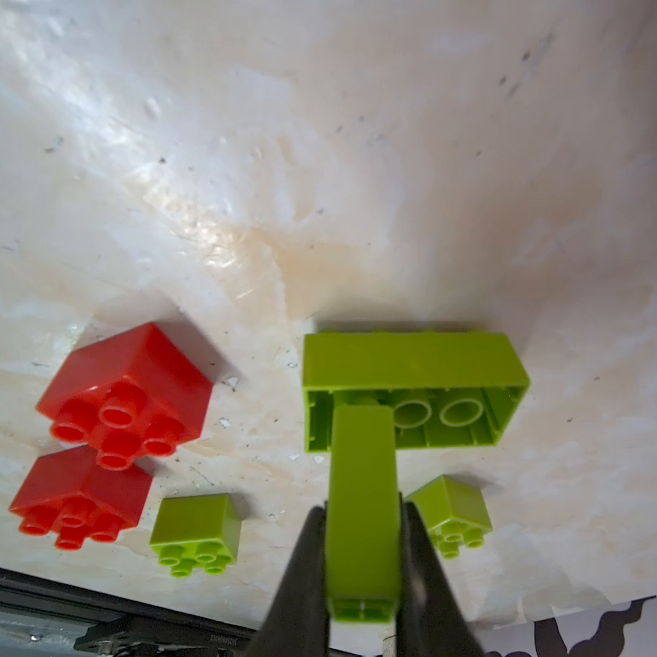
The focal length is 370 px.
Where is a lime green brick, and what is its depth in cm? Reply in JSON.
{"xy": [449, 381], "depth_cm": 10.0}
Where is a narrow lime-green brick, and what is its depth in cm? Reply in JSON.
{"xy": [449, 502], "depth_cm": 17.5}
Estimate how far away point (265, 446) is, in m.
0.155
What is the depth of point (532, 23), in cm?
7.1
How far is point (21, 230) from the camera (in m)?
0.088
